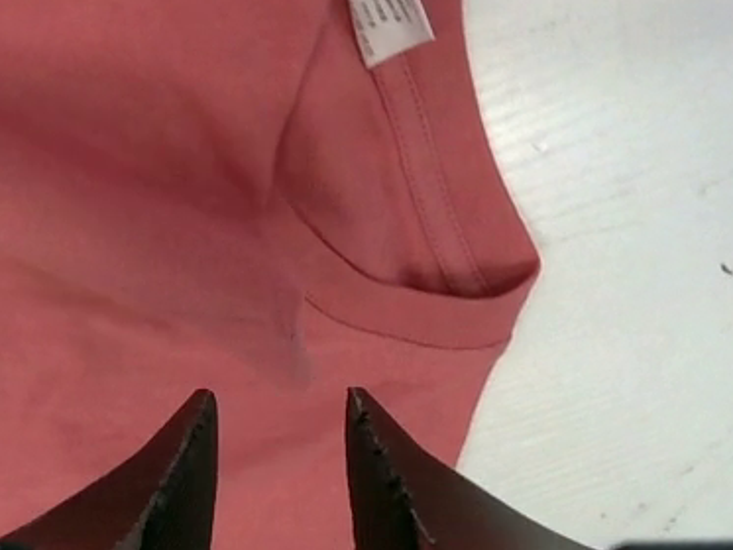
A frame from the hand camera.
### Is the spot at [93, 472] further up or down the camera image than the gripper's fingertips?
The spot at [93, 472] is further down in the camera image.

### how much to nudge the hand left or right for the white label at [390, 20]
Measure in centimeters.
For the white label at [390, 20]: 2.7 cm to the right.

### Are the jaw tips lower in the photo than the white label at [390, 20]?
Yes.

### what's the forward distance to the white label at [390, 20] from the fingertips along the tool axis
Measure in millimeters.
Roughly 104 mm ahead of the tips.

